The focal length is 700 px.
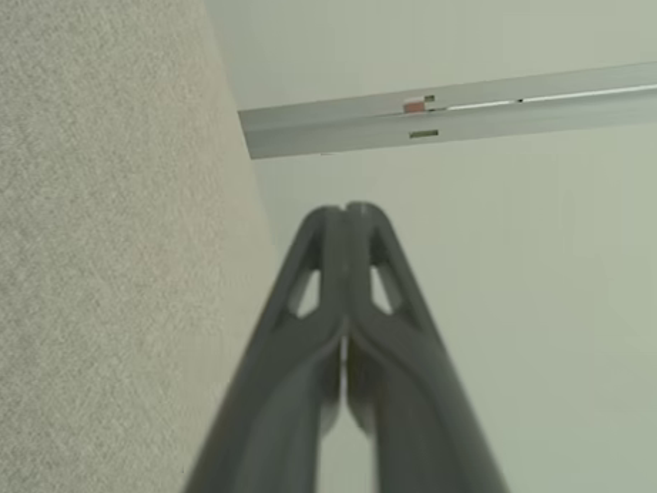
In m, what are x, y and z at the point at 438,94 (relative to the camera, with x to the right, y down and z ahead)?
(0.130, -0.178, 0.791)

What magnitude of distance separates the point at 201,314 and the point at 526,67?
0.53m

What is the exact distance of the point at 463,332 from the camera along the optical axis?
101.1cm

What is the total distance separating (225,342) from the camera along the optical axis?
0.41 m

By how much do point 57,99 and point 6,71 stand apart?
0.096 ft

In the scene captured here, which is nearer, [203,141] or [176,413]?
[176,413]

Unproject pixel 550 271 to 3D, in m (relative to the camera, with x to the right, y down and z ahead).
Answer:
(0.299, 0.032, 0.927)

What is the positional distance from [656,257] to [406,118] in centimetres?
37.2

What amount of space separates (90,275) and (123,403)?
5.9cm

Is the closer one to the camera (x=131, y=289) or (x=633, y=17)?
(x=131, y=289)

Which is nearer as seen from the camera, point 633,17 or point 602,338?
point 633,17

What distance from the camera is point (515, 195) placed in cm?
86.4

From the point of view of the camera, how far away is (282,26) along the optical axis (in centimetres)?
76.2

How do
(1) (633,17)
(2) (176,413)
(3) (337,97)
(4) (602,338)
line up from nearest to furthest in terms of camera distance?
1. (2) (176,413)
2. (1) (633,17)
3. (3) (337,97)
4. (4) (602,338)

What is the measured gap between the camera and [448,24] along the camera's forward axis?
29.07 inches

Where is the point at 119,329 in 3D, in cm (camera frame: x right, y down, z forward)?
(-8.8, 3.5, 29.3)

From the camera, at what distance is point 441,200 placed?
0.88 m

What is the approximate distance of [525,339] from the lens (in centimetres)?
100.6

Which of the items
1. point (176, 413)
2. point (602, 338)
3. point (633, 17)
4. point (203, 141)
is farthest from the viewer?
point (602, 338)

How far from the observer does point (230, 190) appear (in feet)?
1.46

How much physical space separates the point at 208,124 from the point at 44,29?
0.17m

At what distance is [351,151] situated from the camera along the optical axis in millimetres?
856

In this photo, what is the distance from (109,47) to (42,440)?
0.16m
